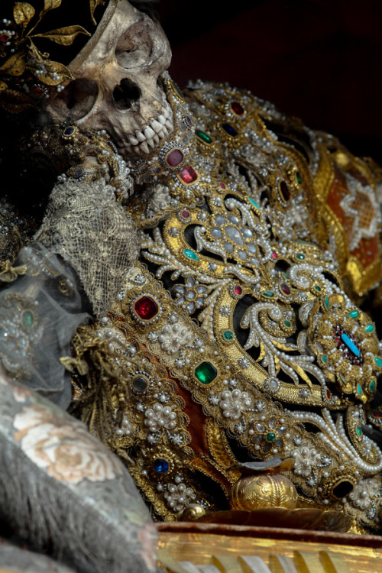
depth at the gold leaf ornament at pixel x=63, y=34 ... 96.0 cm.
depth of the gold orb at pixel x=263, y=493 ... 95.3 cm.
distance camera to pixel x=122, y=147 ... 102.1 cm.
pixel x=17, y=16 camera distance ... 93.4 cm.
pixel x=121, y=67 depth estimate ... 99.2 cm.
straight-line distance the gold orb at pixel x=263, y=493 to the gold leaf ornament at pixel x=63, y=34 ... 48.5 cm.
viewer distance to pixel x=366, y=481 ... 107.0 cm.
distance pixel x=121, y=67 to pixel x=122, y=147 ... 8.2 cm.
